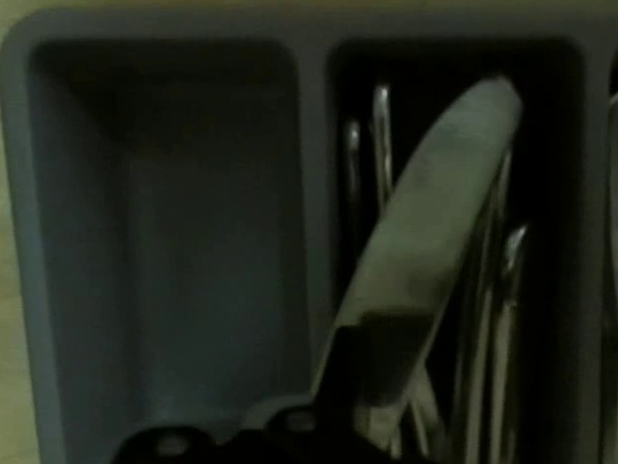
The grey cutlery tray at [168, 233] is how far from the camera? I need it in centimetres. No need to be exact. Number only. 21
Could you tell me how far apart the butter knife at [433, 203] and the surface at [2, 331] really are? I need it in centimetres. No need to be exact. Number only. 14
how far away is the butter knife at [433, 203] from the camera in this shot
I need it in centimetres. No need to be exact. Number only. 15
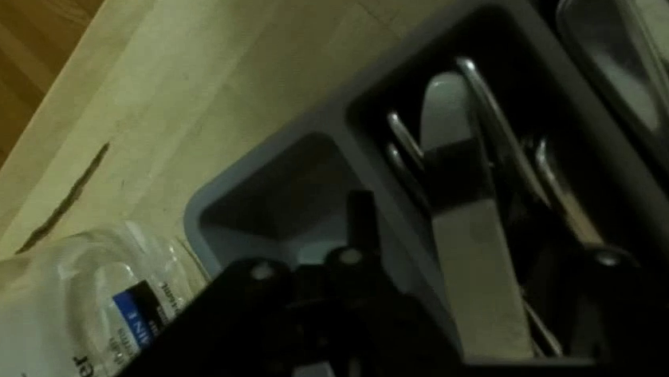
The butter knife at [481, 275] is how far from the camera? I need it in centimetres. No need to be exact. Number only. 15
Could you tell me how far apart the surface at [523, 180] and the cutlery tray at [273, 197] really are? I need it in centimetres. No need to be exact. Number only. 10
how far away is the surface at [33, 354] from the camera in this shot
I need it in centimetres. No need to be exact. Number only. 17
